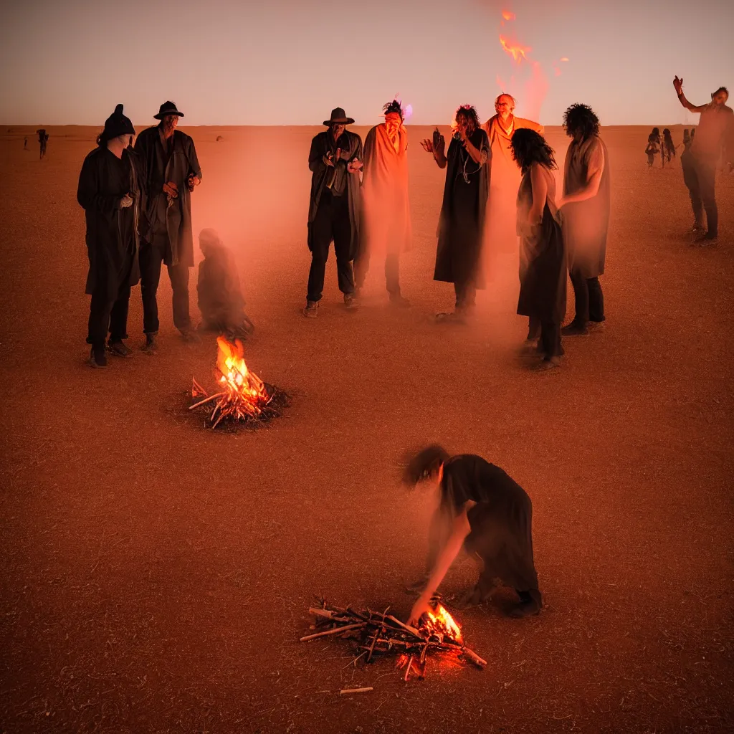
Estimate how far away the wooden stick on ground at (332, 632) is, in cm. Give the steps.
Opposite edges: (300, 639), (365, 623)
Actual size ≈ 33.1 cm
Size in pixels = √((365 − 300)² + (639 − 623)²) = 67 px
Focal length ≈ 810 px
Depth = focal length × actual size ÷ size in pixels = 810 × 33.1 ÷ 67 = 400.2 cm
